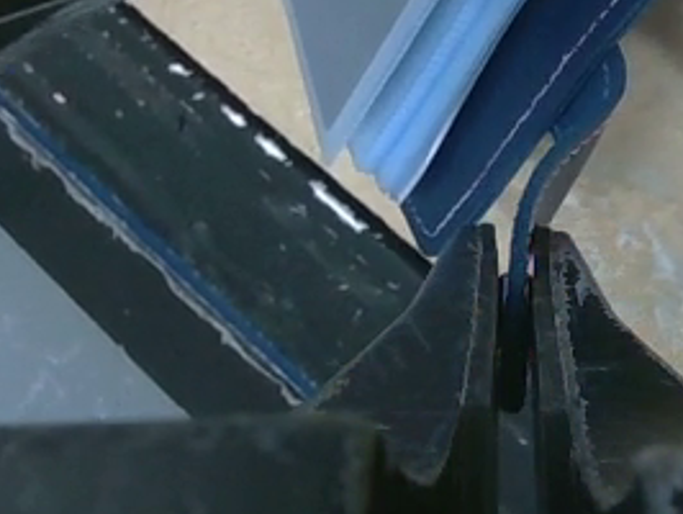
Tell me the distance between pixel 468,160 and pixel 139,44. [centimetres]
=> 13.4 centimetres
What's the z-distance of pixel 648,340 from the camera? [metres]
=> 0.208 metres
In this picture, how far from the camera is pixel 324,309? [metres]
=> 0.270 metres
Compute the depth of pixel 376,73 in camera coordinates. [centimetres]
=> 17.4 centimetres
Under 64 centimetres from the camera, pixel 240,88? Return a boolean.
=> True
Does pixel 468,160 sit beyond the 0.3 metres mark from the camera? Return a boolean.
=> False
